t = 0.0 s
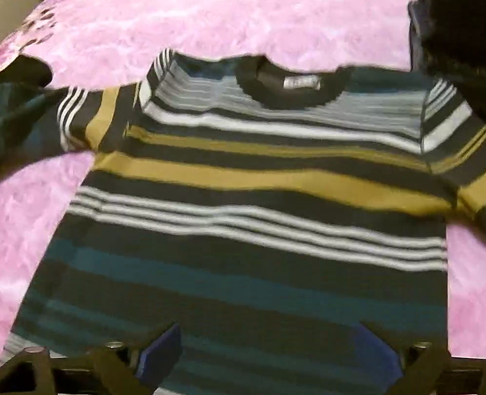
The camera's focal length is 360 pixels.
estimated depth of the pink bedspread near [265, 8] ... 0.673 m
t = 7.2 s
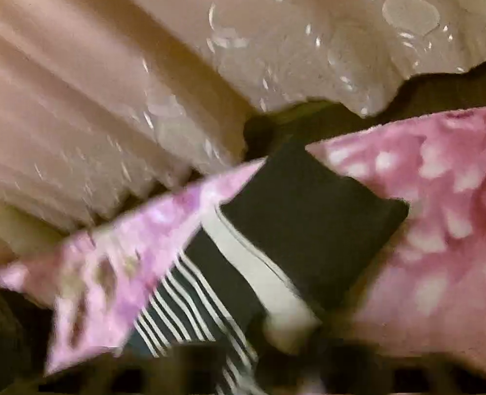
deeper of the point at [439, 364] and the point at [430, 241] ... the point at [430, 241]
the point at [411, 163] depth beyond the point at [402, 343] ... 0.032 m
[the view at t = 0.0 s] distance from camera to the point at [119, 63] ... 0.632 m
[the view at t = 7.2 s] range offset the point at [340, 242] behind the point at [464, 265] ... 0.039 m
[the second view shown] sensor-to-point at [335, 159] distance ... 0.188 m
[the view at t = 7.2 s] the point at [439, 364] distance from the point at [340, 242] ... 0.088 m
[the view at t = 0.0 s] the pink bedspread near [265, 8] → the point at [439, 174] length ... 0.502 m
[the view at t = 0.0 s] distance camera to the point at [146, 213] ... 0.414 m
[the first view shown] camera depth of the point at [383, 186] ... 0.376 m
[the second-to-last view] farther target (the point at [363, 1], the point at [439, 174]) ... the point at [363, 1]
